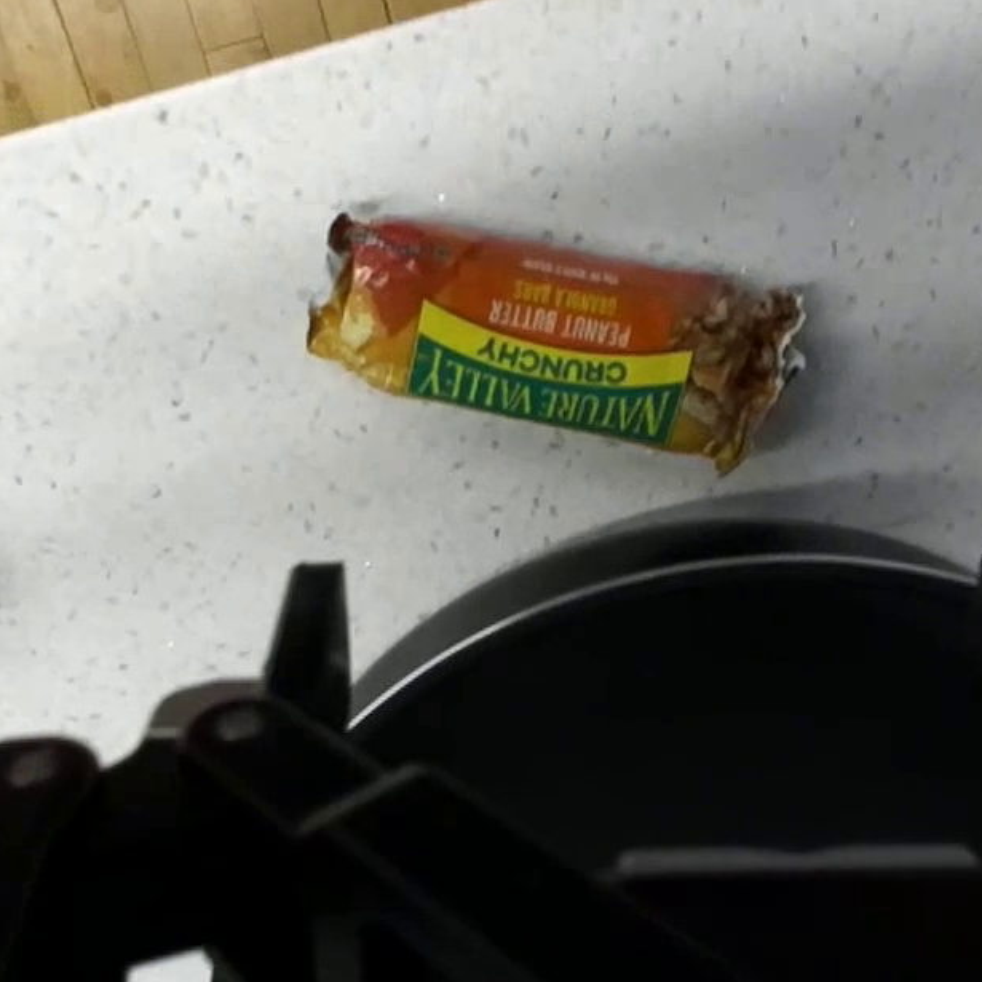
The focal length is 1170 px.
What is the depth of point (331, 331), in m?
0.284
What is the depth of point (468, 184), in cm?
28.9
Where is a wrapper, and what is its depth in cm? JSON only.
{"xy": [491, 323], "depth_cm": 27.6}
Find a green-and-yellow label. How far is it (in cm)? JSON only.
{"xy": [562, 387], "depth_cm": 28.1}
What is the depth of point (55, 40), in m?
1.090
